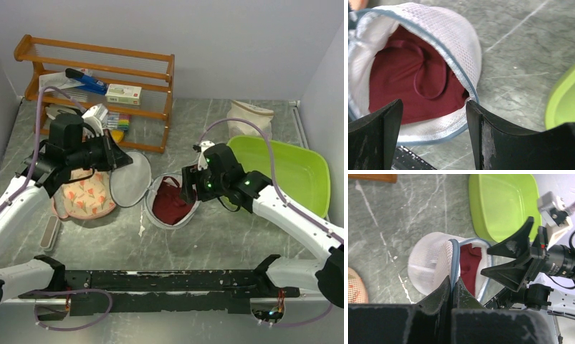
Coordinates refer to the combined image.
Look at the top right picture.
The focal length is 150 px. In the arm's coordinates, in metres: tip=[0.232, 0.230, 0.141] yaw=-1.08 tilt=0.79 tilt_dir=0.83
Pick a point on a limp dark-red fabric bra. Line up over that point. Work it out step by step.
Limp dark-red fabric bra: at (401, 89)
Going straight down, the gripper lands at: (448, 93)
Gap right in the picture ~ -0.067 m
Gap up in the picture ~ 0.003 m
Picture right, in the arm's axes = (cos(yaw), sin(yaw)) = (cos(-1.08), sin(-1.08)) = (0.471, -0.882)
Picture up, in the arm's axes = (-sin(yaw), cos(yaw)) = (0.882, 0.471)
Move = gap right * picture right + gap up * picture up = -0.067 * (0.471, -0.882) + 0.003 * (0.882, 0.471) = (-0.029, 0.061) m
New position = tip + move = (0.232, 0.230) + (-0.029, 0.061) = (0.203, 0.291) m
Length of the move = sqrt((-0.029)**2 + 0.061**2) = 0.068 m
Lined up before the move (within 0.02 m)? 0.068 >= 0.02, so no
